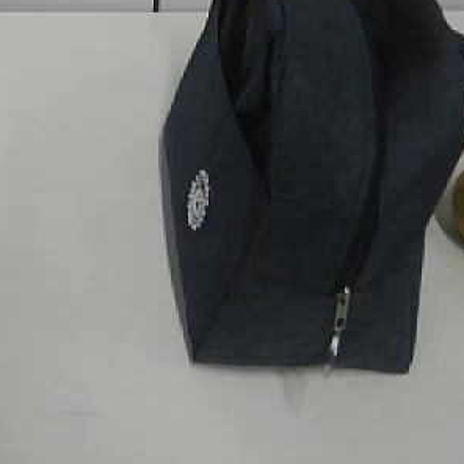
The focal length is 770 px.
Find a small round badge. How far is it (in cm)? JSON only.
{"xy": [199, 192], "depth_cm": 37.9}
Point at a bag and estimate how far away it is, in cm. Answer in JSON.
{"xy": [314, 132], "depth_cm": 30.7}
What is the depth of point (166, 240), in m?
0.43
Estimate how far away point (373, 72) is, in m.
0.31
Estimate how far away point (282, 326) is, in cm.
35.6
